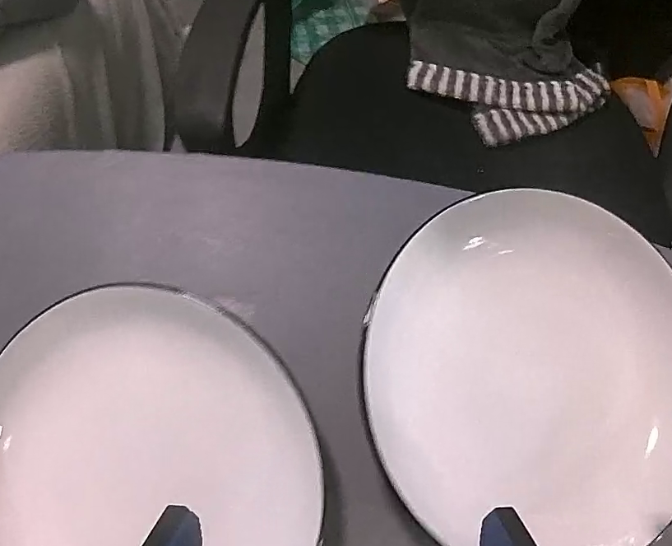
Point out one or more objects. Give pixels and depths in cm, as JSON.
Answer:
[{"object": "black office chair", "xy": [424, 99], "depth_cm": 56.5}, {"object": "table", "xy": [144, 222], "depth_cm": 25.6}]

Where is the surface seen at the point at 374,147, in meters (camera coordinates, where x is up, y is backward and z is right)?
(0.138, -0.537, 0.041)

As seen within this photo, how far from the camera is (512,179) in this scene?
535 millimetres

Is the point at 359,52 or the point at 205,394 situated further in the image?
the point at 359,52

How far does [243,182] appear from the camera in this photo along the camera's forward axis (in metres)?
0.265

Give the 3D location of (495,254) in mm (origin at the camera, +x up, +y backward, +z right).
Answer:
(10, -222, 72)

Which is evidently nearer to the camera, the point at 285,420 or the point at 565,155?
the point at 285,420

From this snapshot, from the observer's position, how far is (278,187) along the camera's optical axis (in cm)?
26.4

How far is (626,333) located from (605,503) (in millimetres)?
82

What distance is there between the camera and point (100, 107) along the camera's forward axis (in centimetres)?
79.4

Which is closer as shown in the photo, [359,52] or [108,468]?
[108,468]

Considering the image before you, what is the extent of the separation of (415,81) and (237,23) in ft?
0.791

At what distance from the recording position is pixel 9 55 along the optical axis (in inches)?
24.34

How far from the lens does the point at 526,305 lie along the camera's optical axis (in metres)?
0.223

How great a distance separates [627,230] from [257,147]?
0.390 metres

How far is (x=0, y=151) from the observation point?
0.593 metres

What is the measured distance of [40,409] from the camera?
0.203 m

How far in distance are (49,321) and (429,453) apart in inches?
7.01
